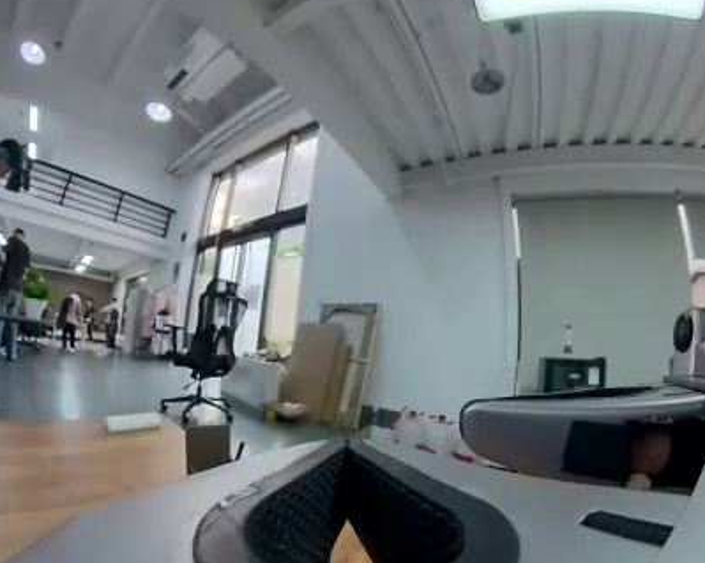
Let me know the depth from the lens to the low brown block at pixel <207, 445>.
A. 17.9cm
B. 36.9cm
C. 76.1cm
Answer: B
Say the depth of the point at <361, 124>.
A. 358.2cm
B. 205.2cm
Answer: B
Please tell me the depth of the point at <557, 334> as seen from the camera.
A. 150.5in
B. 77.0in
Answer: B
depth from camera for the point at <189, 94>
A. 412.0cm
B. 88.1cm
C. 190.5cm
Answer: A
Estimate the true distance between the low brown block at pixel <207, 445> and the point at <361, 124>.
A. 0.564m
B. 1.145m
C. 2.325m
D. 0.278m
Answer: C
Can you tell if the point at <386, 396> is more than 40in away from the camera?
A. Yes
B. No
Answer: A
